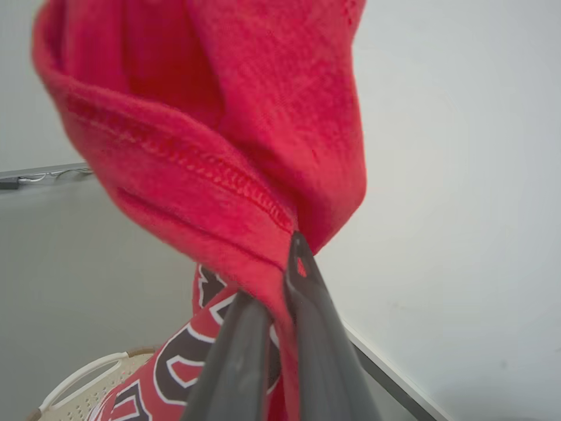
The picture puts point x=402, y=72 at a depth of 50 cm.
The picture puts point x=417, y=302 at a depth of 54 cm.
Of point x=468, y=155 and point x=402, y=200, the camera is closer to point x=468, y=155.
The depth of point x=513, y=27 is 38 cm.
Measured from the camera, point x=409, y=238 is 53 cm away.
